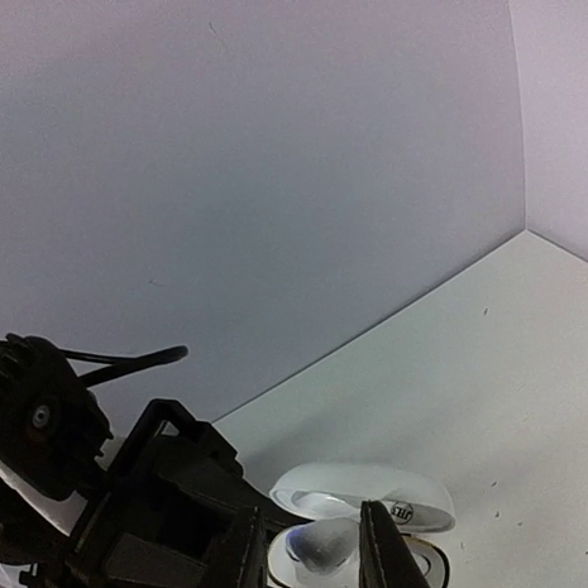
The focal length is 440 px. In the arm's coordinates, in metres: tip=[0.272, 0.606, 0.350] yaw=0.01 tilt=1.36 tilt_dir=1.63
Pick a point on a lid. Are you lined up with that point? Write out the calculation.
Lid: pixel (315, 492)
Going straight down, the gripper lands at: (330, 547)
Gap right in the picture ≈ -0.003 m
Gap up in the picture ≈ 0.016 m
Picture right, in the arm's axes = (cos(yaw), sin(yaw)) = (cos(0.01), sin(0.01)) = (1.000, 0.010)
Picture up, in the arm's axes = (-sin(yaw), cos(yaw)) = (-0.010, 1.000)
Move = gap right × picture right + gap up × picture up = -0.003 × (1.000, 0.010) + 0.016 × (-0.010, 1.000) = (-0.003, 0.016) m
Target = tip + move = (0.272, 0.606) + (-0.003, 0.016) = (0.269, 0.622) m
Length of the move = √((-0.003)² + 0.016²) = 0.016 m
Lined up (within 0.02 m)? 0.016 < 0.02, so yes
